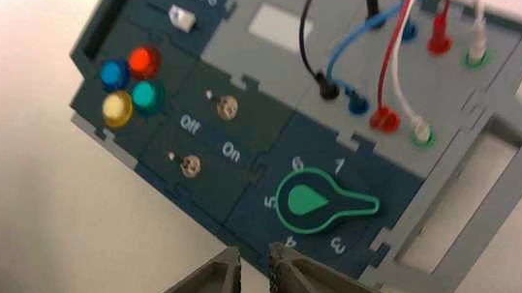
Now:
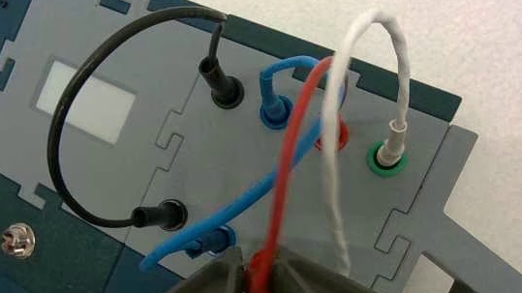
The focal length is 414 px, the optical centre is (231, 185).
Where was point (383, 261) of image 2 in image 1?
[466, 118]
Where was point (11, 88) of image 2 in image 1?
[233, 18]
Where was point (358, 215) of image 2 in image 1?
[453, 92]
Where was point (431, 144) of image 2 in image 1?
[506, 49]
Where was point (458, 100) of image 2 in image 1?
out of view
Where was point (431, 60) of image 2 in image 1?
out of view
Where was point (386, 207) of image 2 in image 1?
[472, 87]
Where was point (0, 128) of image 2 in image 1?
[223, 42]
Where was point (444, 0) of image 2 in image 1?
out of view
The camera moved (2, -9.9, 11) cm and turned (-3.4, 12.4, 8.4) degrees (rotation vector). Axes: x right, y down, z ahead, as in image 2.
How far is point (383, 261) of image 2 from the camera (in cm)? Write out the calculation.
Same point in image 1: (466, 118)
Lens distortion: small
Corrected for the turn = (466, 118) rotated by (3.4, -12.4, -8.4) degrees = (349, 75)
Disparity in y = 75 - 261 = -186 px
Pixels from centre = 75 - 185 = -110 px
Depth = (focal length · move down - pixels from centre · move ahead) / disparity = (414 · (-9.9) - (-110) · 11) / (-186) = (-4098.6 - (-1210)) / (-186) = -2888.6 / (-186) = 15.5 cm
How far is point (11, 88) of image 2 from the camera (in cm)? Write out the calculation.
Same point in image 1: (233, 18)
Lens distortion: small
Corrected for the turn = (233, 18) rotated by (3.4, -12.4, -8.4) degrees = (113, -8)
Disparity in x = 113 - 11 = 102 px
Pixels from centre = 113 - 231 = -118 px
Depth = (focal length · move right - pixels from centre · move ahead) / disparity = (414 · 2 - (-118) · 11) / 102 = (828 - (-1298)) / 102 = 2126 / 102 = 20.8 cm
